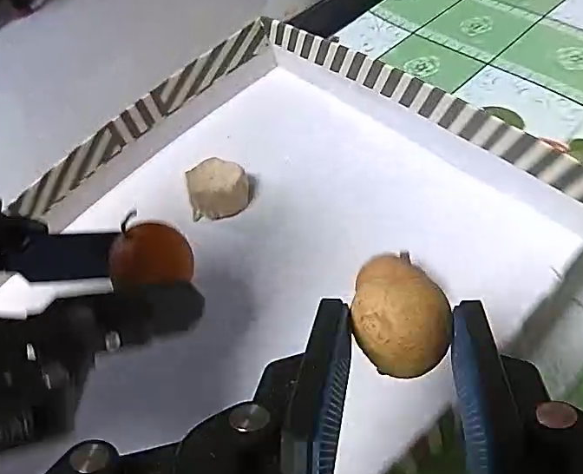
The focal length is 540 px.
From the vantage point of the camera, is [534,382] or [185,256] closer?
[534,382]

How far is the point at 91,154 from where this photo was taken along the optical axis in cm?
27.1

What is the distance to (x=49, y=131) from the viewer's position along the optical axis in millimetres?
1856

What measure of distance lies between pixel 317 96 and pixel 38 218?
169 mm

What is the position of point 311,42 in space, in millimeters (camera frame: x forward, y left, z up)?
(271, -8, 102)

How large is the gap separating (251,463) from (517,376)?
0.162ft

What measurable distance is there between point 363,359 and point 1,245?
0.454 feet

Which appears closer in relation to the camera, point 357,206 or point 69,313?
point 69,313

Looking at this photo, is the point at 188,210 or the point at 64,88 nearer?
the point at 188,210

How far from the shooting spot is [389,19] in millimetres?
316

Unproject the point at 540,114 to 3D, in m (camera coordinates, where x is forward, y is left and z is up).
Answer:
(0.234, -0.120, 0.059)

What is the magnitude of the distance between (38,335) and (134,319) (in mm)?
34

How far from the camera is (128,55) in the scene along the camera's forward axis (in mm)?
2007

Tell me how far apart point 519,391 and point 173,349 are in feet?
0.530

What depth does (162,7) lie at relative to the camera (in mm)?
2196

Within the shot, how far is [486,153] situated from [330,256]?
7.8 centimetres

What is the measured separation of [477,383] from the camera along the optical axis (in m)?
0.086

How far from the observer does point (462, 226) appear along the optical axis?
8.23 inches

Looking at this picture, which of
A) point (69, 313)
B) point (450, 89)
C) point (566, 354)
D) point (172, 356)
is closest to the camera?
point (69, 313)

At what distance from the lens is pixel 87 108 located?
185.9 centimetres

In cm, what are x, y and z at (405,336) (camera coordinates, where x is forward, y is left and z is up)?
(12.2, -2.6, -2.4)

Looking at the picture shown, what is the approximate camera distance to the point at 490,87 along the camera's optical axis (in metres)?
0.255

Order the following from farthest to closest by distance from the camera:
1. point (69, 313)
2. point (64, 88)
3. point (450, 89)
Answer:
1. point (64, 88)
2. point (450, 89)
3. point (69, 313)
